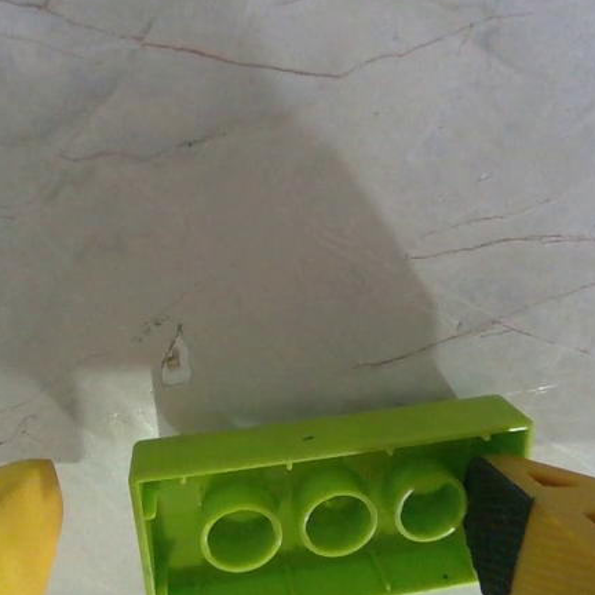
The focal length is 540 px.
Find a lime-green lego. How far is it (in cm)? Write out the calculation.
Location: (332, 511)
Endpoints: (138, 537), (464, 494)
Size in pixels = √((464 − 138)² + (537 − 494)²) = 329 px
True size ≈ 5.2 cm
Distance from the camera = focal length × true size ÷ size in pixels = 540 × 5.2 ÷ 329 = 8.5 cm
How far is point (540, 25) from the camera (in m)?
0.081
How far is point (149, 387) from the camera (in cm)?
9.8
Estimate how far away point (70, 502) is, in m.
0.105
